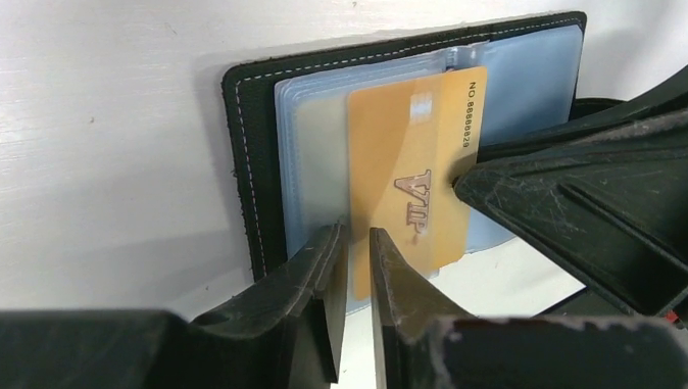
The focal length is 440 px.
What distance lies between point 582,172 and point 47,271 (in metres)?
0.163

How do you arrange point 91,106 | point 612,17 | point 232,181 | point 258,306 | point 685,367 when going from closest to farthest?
point 685,367 → point 258,306 → point 91,106 → point 232,181 → point 612,17

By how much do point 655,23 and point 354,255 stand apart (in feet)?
0.648

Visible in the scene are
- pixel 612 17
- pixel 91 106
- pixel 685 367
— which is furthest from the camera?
pixel 612 17

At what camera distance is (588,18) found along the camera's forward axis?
0.186 m

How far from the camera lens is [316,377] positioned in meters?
0.094

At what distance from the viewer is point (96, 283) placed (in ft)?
0.417

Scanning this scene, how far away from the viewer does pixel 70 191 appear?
11.4cm

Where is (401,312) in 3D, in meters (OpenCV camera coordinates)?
(0.010, 0.020, 0.076)

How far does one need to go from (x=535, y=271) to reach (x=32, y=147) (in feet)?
0.808

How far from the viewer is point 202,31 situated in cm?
11.3

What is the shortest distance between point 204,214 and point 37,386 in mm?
105

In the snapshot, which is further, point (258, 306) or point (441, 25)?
point (441, 25)

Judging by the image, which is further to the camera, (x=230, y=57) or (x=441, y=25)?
(x=441, y=25)

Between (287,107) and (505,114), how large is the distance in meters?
0.094

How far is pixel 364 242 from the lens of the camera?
16.3 cm

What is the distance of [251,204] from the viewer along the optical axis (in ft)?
0.448

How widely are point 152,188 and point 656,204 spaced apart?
15.8cm

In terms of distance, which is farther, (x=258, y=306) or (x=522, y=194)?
(x=522, y=194)

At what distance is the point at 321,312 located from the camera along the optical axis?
0.096 meters

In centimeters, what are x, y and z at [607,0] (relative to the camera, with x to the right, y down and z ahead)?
(11.8, -8.7, 18.7)

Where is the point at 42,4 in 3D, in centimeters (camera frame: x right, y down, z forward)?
(-6.3, -4.0, 9.6)

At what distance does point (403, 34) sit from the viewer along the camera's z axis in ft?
0.469
